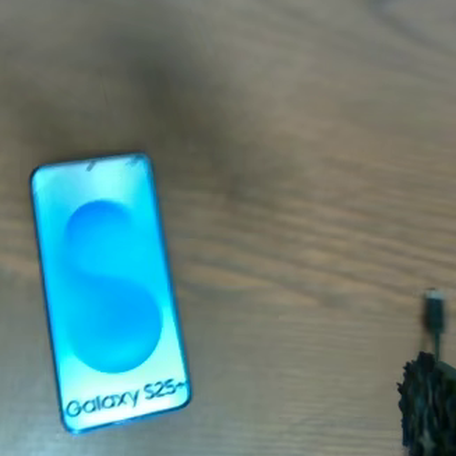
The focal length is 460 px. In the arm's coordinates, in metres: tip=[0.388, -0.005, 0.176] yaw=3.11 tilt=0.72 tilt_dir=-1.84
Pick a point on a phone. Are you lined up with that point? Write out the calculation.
Phone: pixel (116, 340)
Going straight down, the gripper lands at: (130, 350)
Error right in the picture ≈ -0.009 m
Error up in the picture ≈ 0.006 m
Picture right, in the arm's axes = (cos(yaw), sin(yaw)) = (cos(3.11), sin(3.11)) = (-1.000, 0.032)
Picture up, in the arm's axes = (-sin(yaw), cos(yaw)) = (-0.032, -1.000)
Move = error right × picture right + error up × picture up = -0.009 × (-1.000, 0.032) + 0.006 × (-0.032, -1.000) = (0.009, -0.006) m
Target = tip + move = (0.388, -0.005) + (0.009, -0.006) = (0.397, -0.011) m
Distance to move = √(0.009² + (-0.006)²) = 0.011 m
Lined up (within 0.02 m)? 0.011 < 0.02, so yes
